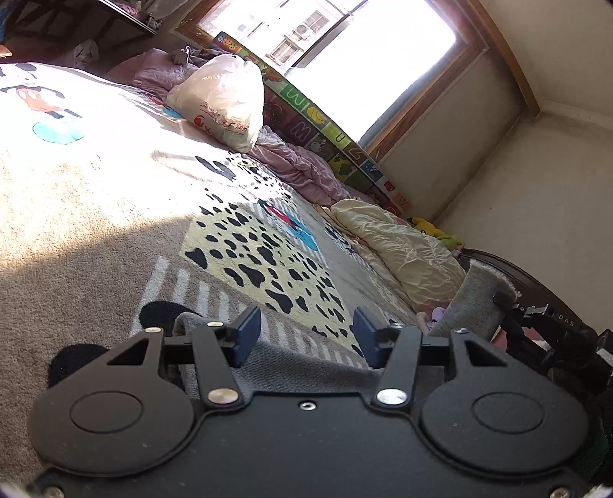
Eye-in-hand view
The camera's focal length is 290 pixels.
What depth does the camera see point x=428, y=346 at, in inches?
Around 3.5 inches.

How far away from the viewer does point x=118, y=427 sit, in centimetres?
Approximately 4.2 centimetres.

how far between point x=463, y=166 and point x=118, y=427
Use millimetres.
Looks like 2303 millimetres.

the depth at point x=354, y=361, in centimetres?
Roughly 35.9 centimetres.

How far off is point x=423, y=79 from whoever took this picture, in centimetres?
159.4 centimetres from the camera.

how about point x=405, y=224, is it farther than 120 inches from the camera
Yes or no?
no

